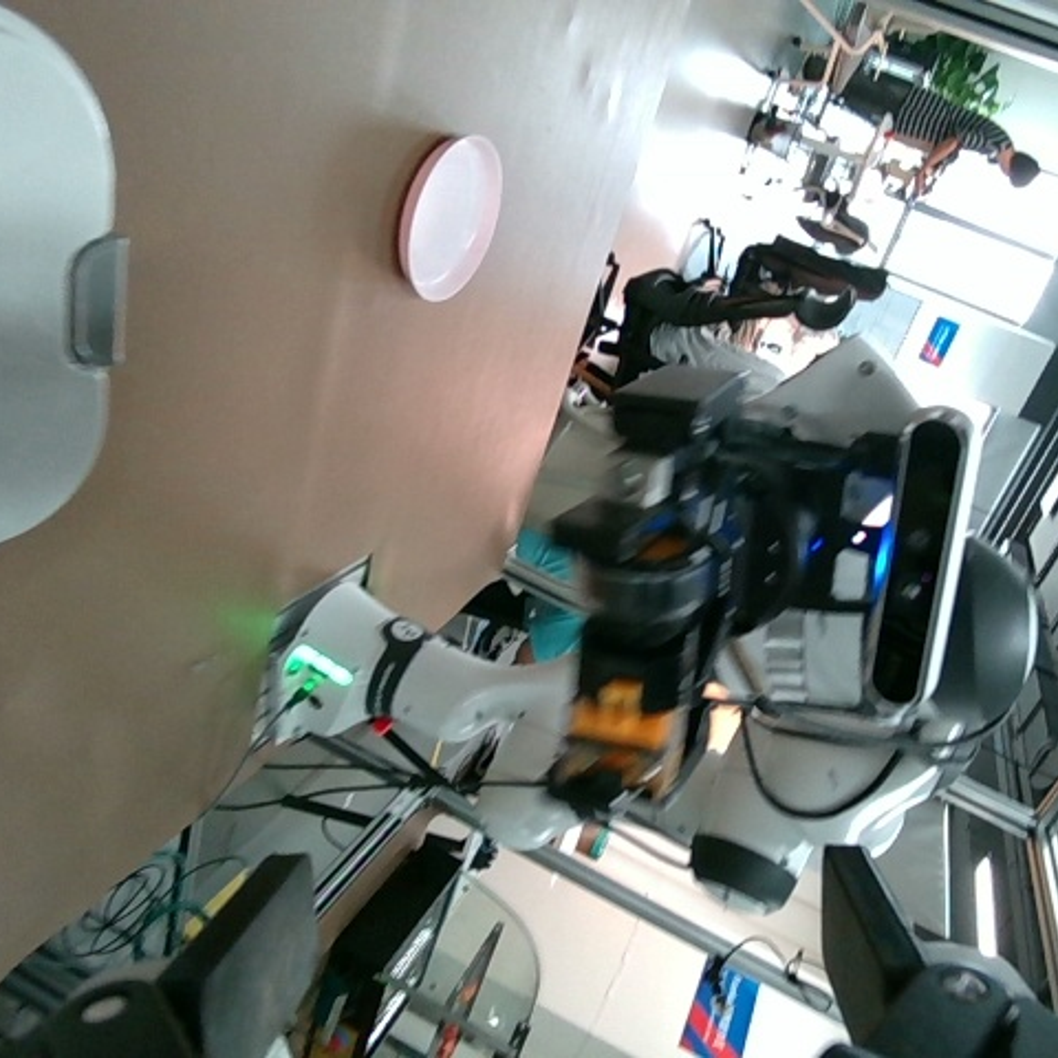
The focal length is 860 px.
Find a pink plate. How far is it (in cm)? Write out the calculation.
Location: (452, 199)
Opposite edges: (431, 300), (467, 137)
Apparent size = √((467 - 431)² + (300 - 137)²) = 167 px
Actual size ≈ 19.0 cm
Distance = focal length × actual size / apparent size = 860 × 19.0 / 167 = 97.8 cm
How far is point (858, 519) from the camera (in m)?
0.35
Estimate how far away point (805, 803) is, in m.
0.62
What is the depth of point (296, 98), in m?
0.70
